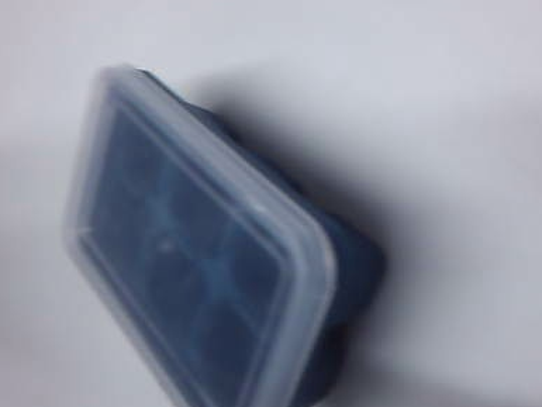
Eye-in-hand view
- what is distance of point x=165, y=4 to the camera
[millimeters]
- Roughly 258 mm
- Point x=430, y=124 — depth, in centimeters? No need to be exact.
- Roughly 16 cm
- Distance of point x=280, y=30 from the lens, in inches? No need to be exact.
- Roughly 8 in
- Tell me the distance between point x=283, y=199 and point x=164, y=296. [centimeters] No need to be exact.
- Roughly 6 cm
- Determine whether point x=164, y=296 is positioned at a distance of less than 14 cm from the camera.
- No
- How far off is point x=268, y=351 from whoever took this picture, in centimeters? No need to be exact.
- Roughly 15 cm
